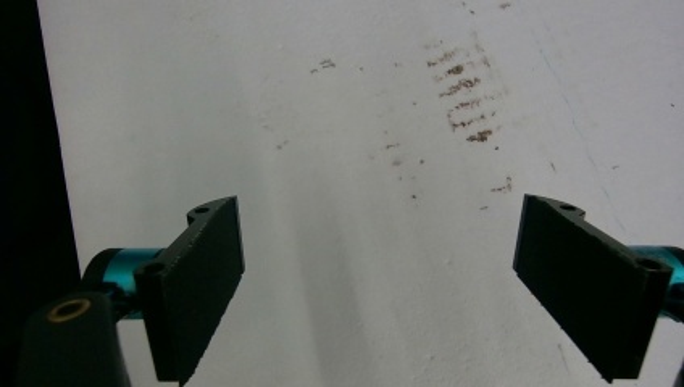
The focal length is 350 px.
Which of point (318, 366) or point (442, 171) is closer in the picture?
point (318, 366)

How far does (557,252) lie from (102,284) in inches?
4.06

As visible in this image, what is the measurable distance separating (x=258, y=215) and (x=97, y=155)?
0.10m

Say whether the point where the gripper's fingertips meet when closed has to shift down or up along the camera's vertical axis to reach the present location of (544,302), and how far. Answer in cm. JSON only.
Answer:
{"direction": "down", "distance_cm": 2.2}

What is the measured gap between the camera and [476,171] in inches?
8.19

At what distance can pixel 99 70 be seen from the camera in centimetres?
21.1

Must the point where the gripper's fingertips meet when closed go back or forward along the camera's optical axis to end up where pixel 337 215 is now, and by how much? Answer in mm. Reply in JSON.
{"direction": "forward", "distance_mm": 88}

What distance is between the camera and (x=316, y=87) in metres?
0.21

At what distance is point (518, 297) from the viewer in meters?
0.20

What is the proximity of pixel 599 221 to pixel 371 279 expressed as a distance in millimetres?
140

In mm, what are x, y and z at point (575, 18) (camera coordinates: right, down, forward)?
(155, -116, 231)

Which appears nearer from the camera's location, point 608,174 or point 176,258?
point 176,258

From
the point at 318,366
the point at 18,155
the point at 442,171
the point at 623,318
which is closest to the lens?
the point at 623,318

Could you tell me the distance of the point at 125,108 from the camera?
20.7 centimetres

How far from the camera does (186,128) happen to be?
206 millimetres

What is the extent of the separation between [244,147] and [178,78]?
6.1 centimetres

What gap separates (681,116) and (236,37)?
0.28m

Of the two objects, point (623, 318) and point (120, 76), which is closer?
point (623, 318)

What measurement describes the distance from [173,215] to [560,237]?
18.5 centimetres

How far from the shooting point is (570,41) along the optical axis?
0.23 m

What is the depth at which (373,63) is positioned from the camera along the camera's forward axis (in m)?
0.22

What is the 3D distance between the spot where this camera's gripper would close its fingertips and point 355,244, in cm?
8.8

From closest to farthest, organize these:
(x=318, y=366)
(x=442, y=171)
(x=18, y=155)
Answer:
(x=318, y=366)
(x=442, y=171)
(x=18, y=155)

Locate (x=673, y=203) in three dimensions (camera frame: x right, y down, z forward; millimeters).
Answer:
(200, 7, 209)

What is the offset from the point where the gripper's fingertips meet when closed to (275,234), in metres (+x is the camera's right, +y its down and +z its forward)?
(-0.046, 0.017, 0.084)

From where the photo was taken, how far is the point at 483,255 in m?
0.20

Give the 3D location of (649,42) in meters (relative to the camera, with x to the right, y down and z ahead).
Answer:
(0.202, -0.099, 0.229)
